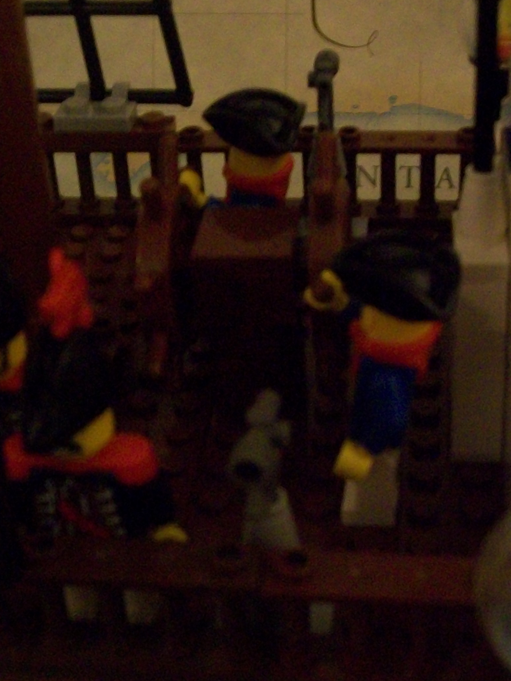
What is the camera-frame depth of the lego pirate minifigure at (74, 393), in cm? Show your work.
Edges: (55, 247), (165, 542)
Physical size across the view ~ 4.1 cm
Size in the image = sqrt((165 - 55)**2 + (542 - 247)**2) = 315 px
Focal length ~ 1180 px
Depth = focal length * physical size / size in the image = 1180 * 4.1 / 315 = 15.4 cm
